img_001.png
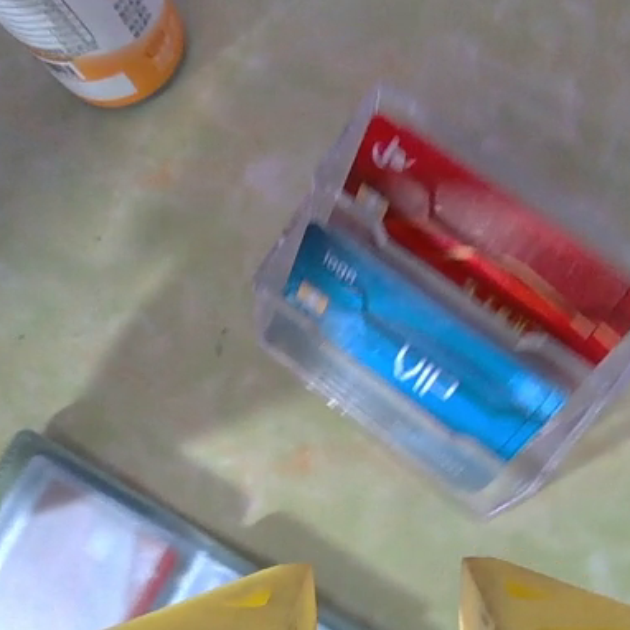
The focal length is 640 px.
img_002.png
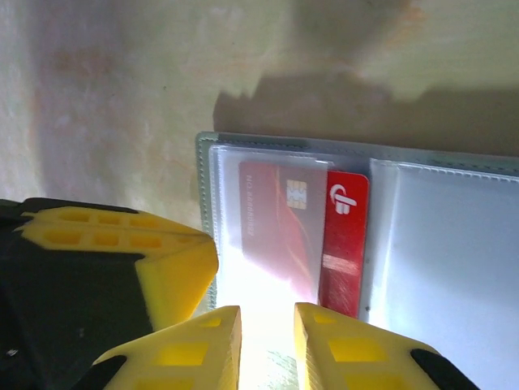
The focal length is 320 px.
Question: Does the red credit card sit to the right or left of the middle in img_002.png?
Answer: right

